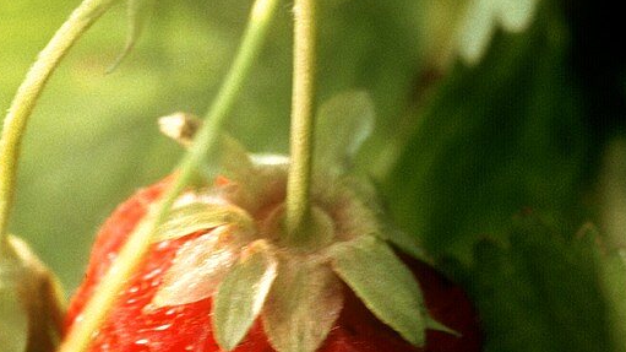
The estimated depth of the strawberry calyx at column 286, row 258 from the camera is 144 millimetres.
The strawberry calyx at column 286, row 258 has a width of 19 millimetres.
